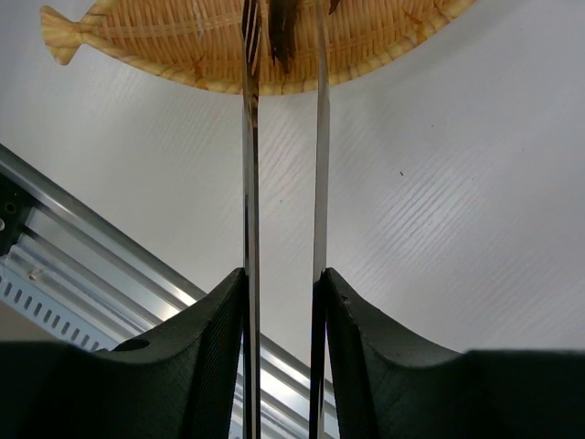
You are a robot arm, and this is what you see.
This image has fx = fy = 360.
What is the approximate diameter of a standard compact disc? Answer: About 12 centimetres.
Can you tell how far the orange leaf-shaped tray at x=184, y=41 is from the camera? Tell me briefly. Answer: About 9.0 inches.
Compare the depth of pixel x=358, y=35 and pixel x=60, y=118; which is closer to the camera? Tell me briefly. Answer: It's pixel x=358, y=35.
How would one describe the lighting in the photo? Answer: Somewhat dim and uneven.
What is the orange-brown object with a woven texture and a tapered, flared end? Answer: It appears to be a woven, leaf-shaped tray or basket.
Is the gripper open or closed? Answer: The gripper is open, with a gap between its two fingers.
